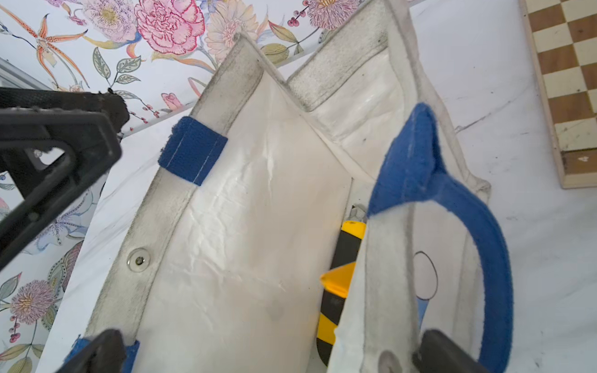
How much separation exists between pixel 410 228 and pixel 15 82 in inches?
37.75

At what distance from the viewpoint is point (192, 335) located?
0.735ft

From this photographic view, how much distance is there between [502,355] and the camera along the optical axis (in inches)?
4.56

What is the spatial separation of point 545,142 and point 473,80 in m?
0.10

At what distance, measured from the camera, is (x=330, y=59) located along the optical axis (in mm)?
164

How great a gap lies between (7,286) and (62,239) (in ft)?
0.46

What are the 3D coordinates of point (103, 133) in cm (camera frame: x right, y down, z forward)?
(-6.1, -1.5, 9.0)

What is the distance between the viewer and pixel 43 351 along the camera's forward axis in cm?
61.2

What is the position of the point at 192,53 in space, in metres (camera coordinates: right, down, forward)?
(-0.226, -0.261, 0.615)

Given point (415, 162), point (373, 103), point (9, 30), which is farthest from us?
point (9, 30)

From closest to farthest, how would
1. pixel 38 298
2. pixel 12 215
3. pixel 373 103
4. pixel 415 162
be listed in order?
pixel 12 215, pixel 415 162, pixel 373 103, pixel 38 298

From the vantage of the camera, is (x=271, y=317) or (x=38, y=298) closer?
(x=271, y=317)

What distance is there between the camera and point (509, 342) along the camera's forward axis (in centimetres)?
11.6

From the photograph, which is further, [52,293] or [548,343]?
[52,293]

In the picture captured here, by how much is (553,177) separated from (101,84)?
86.1 cm

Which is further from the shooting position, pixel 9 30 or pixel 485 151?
pixel 9 30

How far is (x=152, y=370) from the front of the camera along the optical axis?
0.663 feet

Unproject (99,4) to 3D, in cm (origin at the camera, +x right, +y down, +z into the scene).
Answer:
(-38.1, -32.4, 53.5)

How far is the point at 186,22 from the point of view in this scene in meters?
0.56

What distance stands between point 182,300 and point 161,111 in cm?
66.9

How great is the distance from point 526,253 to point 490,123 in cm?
13.0

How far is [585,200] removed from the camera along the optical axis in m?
0.28

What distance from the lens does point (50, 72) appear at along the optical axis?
2.241 feet
